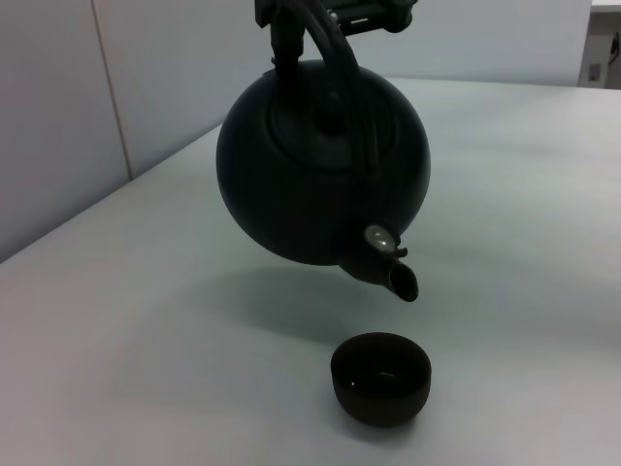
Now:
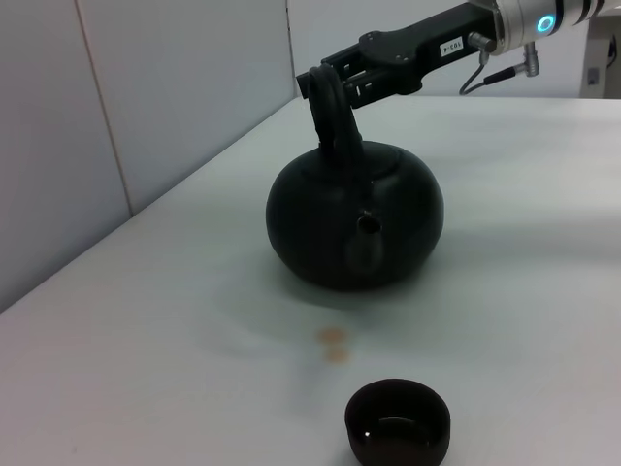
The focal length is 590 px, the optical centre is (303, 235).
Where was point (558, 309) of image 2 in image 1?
[543, 280]
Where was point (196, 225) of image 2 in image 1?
[195, 190]
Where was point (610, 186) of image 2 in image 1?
[602, 171]
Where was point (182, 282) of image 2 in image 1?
[179, 243]
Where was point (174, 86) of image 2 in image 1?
[178, 53]
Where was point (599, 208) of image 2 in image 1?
[589, 190]
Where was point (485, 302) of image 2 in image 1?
[473, 272]
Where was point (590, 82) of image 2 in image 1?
[591, 78]
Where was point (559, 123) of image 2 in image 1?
[556, 110]
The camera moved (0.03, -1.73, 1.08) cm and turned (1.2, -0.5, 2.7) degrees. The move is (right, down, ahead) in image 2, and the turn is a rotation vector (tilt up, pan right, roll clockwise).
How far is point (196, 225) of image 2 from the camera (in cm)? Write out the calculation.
Match in image 1: (195, 190)
Lens distortion: small
Without the rotation = (195, 190) rotated by (-1.2, 0.5, -2.7) degrees = (199, 207)
Shift in y = 207 - 225 = -18 px
Pixels from centre = 207 - 235 = -28 px
Depth = (focal length * move down - pixels from centre * move ahead) / shift = (590 * (-1.73) - (-28) * 1.08) / (-18) = (-1020.7 - (-30.24)) / (-18) = -990.46 / (-18) = 55.0 cm
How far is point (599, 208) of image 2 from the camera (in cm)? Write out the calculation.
Match in image 1: (589, 190)
Lens distortion: small
Without the rotation = (589, 190) rotated by (-1.2, 0.5, -2.7) degrees = (593, 189)
Shift in y = 189 - 208 = -19 px
Pixels from centre = 189 - 235 = -46 px
Depth = (focal length * move down - pixels from centre * move ahead) / shift = (590 * (-1.73) - (-46) * 1.08) / (-19) = (-1020.7 - (-49.68)) / (-19) = -971.02 / (-19) = 51.1 cm
